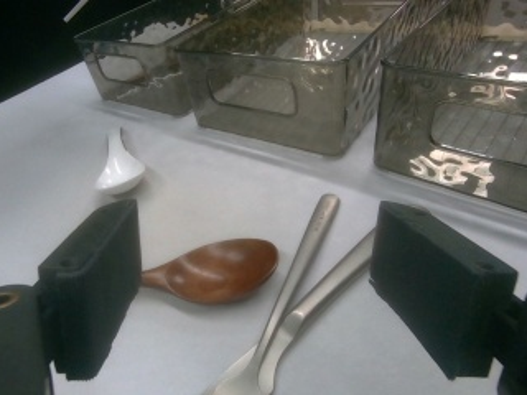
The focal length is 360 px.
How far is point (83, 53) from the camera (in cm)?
41.3
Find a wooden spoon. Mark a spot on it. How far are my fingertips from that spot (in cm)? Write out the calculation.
Where the fingertips would meet: pixel (251, 218), depth ≈ 11.2 cm
Wooden spoon: pixel (213, 275), depth ≈ 19.5 cm
Forward = object depth - fingertip depth = 19.5 - 11.2 = 8.3 cm
Right of the fingertips ≈ -1.4 cm
Down from the fingertips ≈ 3.6 cm
Distance = sqrt(forward^2 + right^2 + down^2) = sqrt(8.3^2 + (-1.4)^2 + 3.6^2) = 9.2 cm
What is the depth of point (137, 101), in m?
0.404
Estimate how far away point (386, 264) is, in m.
0.092
